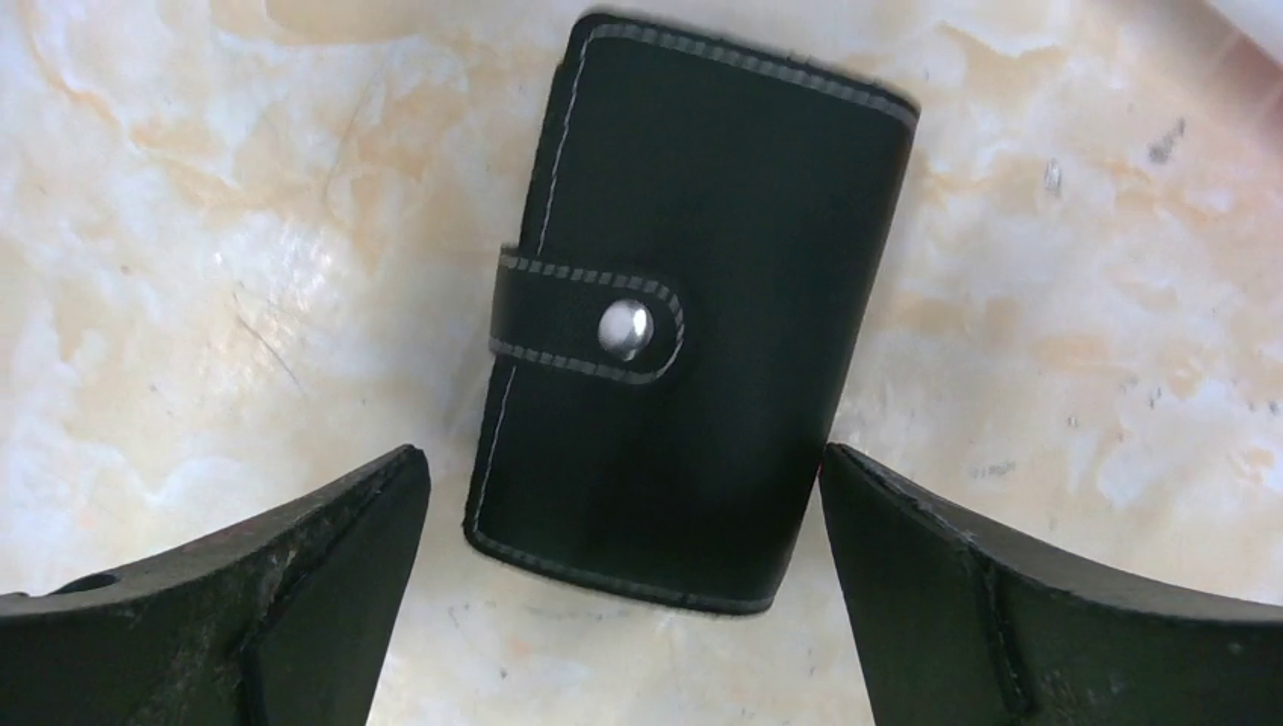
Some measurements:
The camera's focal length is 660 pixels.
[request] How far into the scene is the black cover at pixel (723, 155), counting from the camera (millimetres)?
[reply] about 116 millimetres
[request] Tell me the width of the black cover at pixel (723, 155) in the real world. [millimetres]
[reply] about 70 millimetres
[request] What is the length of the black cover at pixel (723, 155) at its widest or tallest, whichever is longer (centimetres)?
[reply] about 10 centimetres
